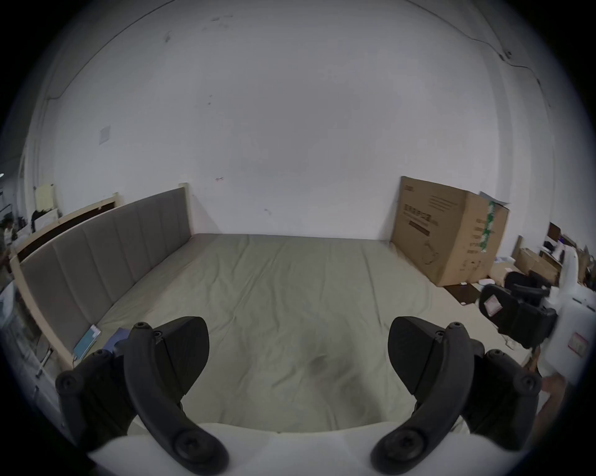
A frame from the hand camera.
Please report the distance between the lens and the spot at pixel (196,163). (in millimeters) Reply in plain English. Relative to the camera, the spot at pixel (196,163) sits at a depth of 1013 millimeters.
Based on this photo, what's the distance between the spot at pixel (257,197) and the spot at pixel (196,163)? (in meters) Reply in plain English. The distance of the spot at pixel (257,197) from the spot at pixel (196,163) is about 0.50 meters.
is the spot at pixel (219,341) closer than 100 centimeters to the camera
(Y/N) Y
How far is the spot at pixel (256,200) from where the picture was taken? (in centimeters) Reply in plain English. Seen from the camera, the spot at pixel (256,200) lies at a depth of 113 centimeters.
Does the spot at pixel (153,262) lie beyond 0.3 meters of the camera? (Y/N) Y
